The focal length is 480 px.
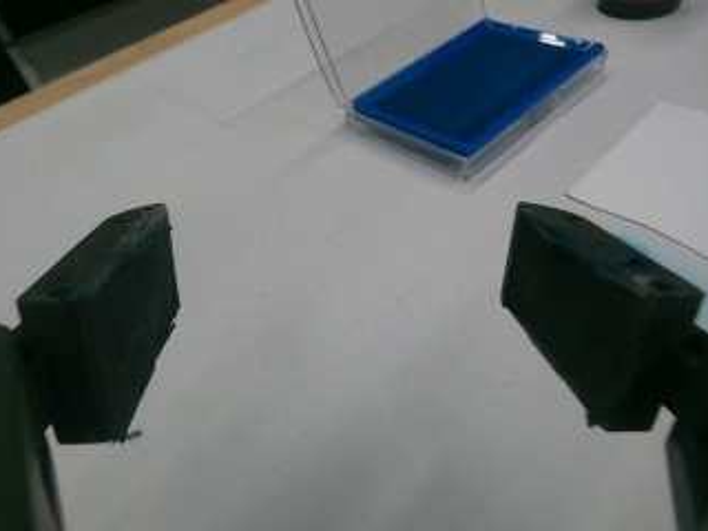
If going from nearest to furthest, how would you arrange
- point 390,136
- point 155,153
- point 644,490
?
1. point 644,490
2. point 390,136
3. point 155,153

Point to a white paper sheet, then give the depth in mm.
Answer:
[698, 175], 237 mm

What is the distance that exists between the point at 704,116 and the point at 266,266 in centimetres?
24.4

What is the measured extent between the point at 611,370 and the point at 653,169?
20.0 cm

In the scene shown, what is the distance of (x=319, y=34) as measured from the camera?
1.290ft

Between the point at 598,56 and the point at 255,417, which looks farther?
the point at 598,56

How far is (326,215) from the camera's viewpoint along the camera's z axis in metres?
0.242

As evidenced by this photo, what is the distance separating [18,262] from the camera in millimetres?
239

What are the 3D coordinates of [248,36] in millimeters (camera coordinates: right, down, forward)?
(-92, -199, 409)

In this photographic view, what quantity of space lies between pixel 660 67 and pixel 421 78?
0.146m

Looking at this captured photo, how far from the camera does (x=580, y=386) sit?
9.0cm

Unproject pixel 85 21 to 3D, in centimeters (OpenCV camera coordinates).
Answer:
(-87.4, -79.4, 148.4)

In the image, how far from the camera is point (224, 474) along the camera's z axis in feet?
0.517

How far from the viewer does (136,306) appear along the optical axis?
0.275ft

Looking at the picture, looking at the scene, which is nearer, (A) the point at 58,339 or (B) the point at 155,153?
(A) the point at 58,339

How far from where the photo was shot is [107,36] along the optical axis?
1556 millimetres

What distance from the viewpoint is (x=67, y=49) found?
4.844ft

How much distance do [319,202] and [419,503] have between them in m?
0.151
